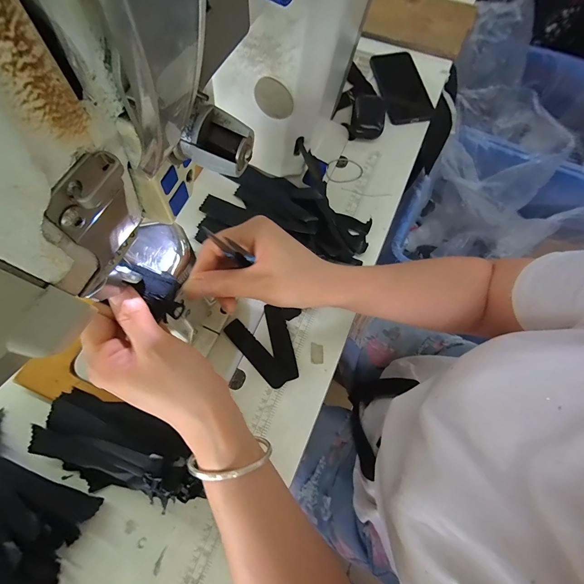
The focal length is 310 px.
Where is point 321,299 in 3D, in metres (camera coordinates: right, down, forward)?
(0.024, 0.006, 0.252)

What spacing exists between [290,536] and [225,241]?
0.231 metres

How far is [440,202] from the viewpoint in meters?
0.935

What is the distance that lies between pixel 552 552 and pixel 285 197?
1.393ft

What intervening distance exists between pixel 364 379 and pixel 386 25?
0.702 meters

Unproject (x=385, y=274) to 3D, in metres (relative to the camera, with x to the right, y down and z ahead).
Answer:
(0.091, -0.017, 0.299)

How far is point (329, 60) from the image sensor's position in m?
0.305

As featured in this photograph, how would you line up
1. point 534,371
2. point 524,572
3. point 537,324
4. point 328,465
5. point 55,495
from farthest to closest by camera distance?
point 328,465 > point 55,495 > point 537,324 > point 534,371 > point 524,572

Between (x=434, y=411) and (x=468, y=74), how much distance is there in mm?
843

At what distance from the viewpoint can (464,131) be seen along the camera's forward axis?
2.426 feet

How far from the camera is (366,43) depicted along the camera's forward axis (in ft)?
1.978

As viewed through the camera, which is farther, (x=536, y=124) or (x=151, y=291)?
(x=536, y=124)

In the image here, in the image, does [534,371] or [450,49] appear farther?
[450,49]

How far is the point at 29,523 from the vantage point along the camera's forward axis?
0.285 m

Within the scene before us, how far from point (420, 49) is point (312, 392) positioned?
0.680m

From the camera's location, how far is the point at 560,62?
96.4 centimetres

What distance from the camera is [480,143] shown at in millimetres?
763

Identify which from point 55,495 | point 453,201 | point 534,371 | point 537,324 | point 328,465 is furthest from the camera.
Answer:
point 453,201

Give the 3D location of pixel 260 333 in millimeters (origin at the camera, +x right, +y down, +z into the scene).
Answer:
(-41, 55, 402)

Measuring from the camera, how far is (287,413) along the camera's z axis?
371mm

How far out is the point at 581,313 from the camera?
0.232m

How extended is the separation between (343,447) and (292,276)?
39.4cm

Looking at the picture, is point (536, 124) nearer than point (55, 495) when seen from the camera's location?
No
